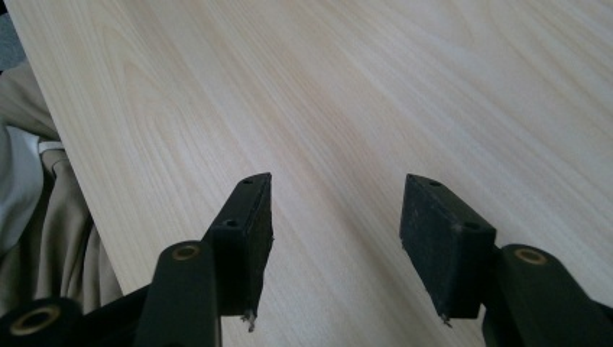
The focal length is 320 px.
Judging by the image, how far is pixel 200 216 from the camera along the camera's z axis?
0.181m

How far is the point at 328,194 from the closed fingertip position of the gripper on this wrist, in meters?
0.053

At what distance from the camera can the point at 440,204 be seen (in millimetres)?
78

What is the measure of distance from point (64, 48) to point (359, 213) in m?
0.253

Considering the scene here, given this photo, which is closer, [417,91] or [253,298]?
[253,298]

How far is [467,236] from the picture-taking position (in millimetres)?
68

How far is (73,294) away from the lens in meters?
0.280

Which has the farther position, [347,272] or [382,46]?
[382,46]

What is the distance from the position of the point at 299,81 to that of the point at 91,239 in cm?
25.7

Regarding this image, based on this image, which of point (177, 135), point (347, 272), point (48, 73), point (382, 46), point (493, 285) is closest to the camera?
point (493, 285)

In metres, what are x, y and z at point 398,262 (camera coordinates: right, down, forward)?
(0.044, 0.043, 0.150)

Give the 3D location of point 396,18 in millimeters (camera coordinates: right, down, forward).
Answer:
(51, -88, 177)

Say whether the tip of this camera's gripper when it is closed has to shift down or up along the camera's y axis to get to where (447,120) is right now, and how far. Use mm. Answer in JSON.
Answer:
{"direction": "up", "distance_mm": 33}

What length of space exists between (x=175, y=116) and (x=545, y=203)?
206mm

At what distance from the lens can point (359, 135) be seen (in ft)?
0.552

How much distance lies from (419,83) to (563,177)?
7.9cm

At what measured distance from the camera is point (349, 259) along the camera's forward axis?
156 millimetres

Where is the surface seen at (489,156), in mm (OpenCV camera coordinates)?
(88, -8, 151)

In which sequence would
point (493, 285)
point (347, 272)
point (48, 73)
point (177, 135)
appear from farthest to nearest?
point (48, 73)
point (177, 135)
point (347, 272)
point (493, 285)

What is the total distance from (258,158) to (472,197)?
0.112 metres

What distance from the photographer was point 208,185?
0.601 ft

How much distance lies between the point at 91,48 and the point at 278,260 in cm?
21.0

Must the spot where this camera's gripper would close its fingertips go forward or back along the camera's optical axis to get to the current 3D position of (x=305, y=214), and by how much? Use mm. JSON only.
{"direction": "forward", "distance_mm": 54}

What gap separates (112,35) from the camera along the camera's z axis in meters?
0.228

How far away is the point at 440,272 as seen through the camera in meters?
0.076

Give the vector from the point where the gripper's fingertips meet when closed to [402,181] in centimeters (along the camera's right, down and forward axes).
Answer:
(4.0, -0.2, 4.6)

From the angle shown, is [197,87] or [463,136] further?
[197,87]
